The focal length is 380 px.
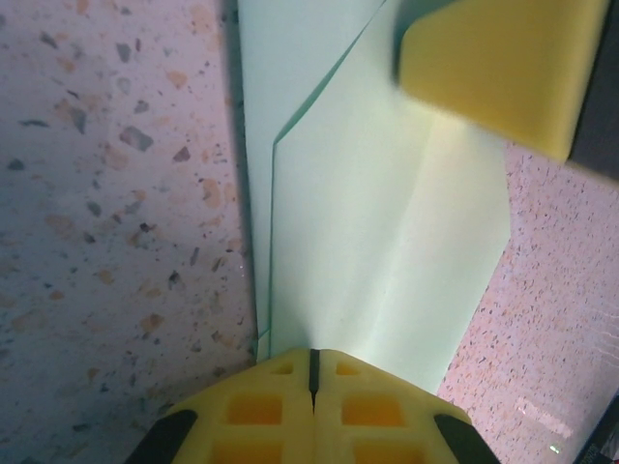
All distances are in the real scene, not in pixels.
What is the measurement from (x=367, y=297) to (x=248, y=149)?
0.176 feet

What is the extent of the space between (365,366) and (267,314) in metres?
0.02

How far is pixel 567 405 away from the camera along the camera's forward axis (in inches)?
10.55

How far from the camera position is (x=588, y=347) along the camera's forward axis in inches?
10.56

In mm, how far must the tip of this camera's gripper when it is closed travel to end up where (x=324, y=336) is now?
8

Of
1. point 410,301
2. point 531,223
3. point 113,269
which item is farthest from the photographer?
point 531,223

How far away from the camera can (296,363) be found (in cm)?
8.1

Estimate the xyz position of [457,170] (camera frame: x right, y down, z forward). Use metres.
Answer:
(0.046, -0.019, 0.117)

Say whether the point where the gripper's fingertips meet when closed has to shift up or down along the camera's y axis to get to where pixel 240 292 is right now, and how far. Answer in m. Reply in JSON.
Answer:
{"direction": "up", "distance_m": 0.022}

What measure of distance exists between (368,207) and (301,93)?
0.110 feet

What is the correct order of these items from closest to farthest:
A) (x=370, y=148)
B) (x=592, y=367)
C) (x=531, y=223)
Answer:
(x=370, y=148) → (x=531, y=223) → (x=592, y=367)

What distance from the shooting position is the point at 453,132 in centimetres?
11.0

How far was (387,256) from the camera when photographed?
0.10 m

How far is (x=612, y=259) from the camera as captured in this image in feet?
0.84

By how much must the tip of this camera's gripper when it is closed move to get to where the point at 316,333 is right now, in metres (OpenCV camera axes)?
(0.001, -0.009, 0.000)

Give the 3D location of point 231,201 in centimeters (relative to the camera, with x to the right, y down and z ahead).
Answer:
(-1.5, -0.6, 7.3)

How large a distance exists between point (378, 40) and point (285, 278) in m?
0.06

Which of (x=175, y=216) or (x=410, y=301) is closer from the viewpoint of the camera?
(x=175, y=216)

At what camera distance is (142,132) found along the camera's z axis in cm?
6.0

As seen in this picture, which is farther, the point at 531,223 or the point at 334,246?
the point at 531,223

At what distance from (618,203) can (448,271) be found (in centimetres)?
18.3

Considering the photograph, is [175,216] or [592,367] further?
[592,367]

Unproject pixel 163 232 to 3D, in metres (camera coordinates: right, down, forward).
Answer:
(-0.026, 0.000, 0.066)

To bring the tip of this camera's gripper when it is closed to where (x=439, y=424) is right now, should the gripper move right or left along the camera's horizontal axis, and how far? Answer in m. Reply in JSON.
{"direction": "right", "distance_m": 0.019}

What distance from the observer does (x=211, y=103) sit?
6.6 centimetres

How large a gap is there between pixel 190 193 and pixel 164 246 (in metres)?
0.01

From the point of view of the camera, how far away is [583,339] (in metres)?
0.26
